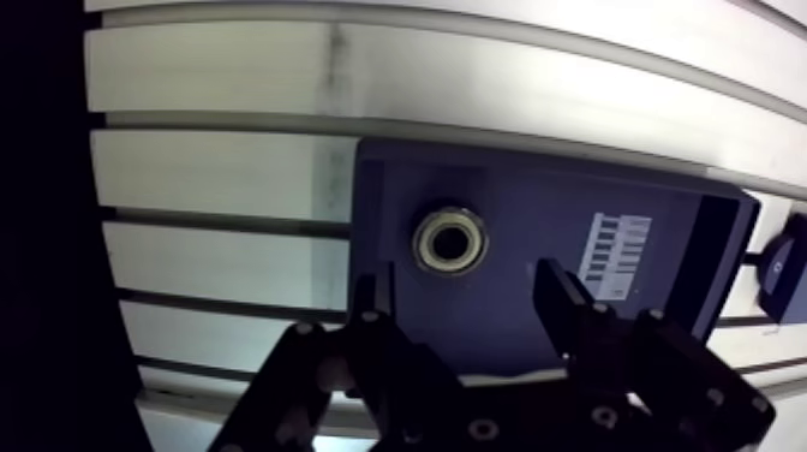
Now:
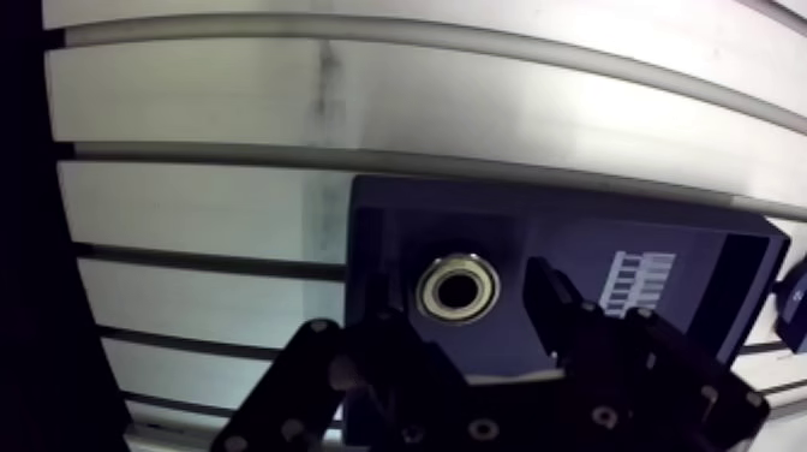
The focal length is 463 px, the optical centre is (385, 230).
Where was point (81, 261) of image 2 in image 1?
[105, 224]
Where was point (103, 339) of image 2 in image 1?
[122, 302]
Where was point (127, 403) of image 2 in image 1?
[140, 368]
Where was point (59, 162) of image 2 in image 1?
[92, 131]
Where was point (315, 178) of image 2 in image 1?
[325, 144]
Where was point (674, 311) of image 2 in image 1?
[654, 277]
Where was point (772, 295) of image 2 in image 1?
[751, 266]
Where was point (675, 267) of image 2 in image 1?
[652, 231]
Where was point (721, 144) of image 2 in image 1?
[692, 119]
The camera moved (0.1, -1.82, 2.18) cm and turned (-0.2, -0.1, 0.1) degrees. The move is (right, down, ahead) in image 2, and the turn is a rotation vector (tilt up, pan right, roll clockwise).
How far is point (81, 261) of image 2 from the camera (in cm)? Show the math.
Match in image 1: (105, 224)
Lens distortion: too large to triangulate
Depth by eye ≈ 19.0 cm
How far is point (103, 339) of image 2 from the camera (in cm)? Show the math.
Match in image 1: (122, 302)
Lens distortion: too large to triangulate
Depth by eye ≈ 21.2 cm
